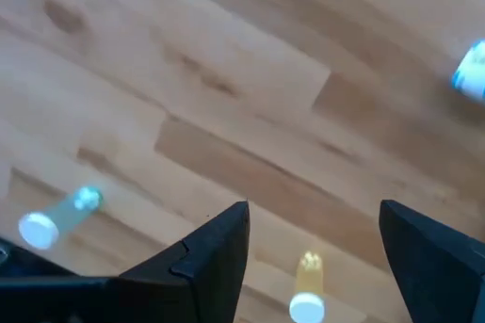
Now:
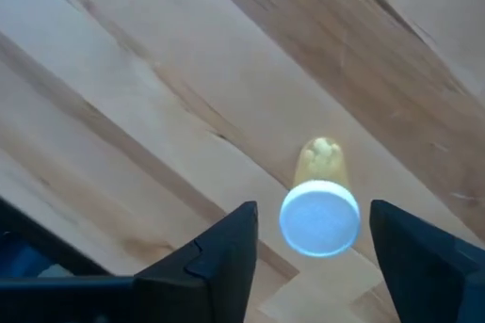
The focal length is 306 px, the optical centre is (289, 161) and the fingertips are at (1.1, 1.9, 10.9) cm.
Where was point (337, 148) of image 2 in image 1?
[318, 256]
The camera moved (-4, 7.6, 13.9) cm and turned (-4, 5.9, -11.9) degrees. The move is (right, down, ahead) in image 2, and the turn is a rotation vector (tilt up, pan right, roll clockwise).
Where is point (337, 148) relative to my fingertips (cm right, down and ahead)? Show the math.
In image 1: (318, 256)
Lens distortion: small
Corrected for the turn = (318, 256) rotated by (4, -5.9, 11.9) degrees = (269, 234)
Parallax in y = 234 − 148 = 86 px
Pixels from centre = 234 − 161 = 73 px
Depth = (focal length × move down − pixels from centre × move ahead) ÷ parallax = (306 × 7.6 − 73 × 13.9) ÷ 86 = (2325.6 − 1014.7) ÷ 86 = 1310.9 ÷ 86 = 15.2 cm
Right of the camera = (x − centre x) × depth ÷ focal length = (337 − 289) × 15.2 ÷ 306 = 2.4 cm
Down from the camera = (y − centre y) × depth ÷ focal length = (148 − 161) × 15.2 ÷ 306 = -0.6 cm
Offset = (right, down, depth) − fingertips = (2.4, -0.6, 15.2) − (1.1, 1.9, 10.9) = (1.3, -2.5, 4.3) cm
If I closed now, would that point be between the fingertips? no
